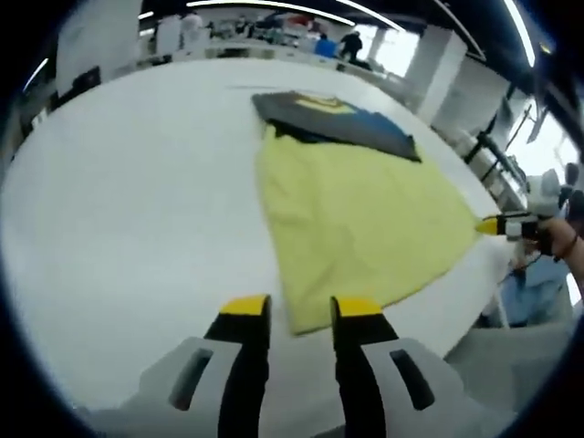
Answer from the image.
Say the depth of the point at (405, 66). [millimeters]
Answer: Depth: 3010 millimeters.
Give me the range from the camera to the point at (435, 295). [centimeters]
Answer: Estimated at 15.0 centimeters.
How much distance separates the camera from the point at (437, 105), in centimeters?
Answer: Around 289.0 centimeters.
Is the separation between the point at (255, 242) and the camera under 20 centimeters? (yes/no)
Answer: yes
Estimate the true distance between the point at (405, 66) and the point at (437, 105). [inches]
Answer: Looks like 48.3 inches.
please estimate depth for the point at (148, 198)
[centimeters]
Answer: I'd say 14.8 centimeters.
